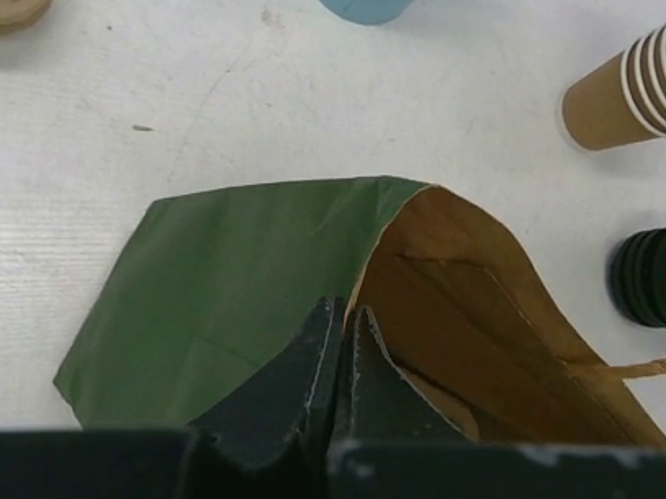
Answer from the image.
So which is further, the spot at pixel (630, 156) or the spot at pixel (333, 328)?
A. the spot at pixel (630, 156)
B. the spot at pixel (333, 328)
A
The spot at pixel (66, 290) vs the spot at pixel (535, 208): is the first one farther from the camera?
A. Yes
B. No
B
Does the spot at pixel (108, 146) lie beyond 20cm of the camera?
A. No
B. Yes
B
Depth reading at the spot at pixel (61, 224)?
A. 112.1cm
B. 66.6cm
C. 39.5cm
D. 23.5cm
C
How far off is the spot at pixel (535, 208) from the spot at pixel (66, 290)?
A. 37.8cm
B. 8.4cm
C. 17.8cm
A
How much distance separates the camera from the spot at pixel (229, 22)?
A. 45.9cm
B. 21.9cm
A
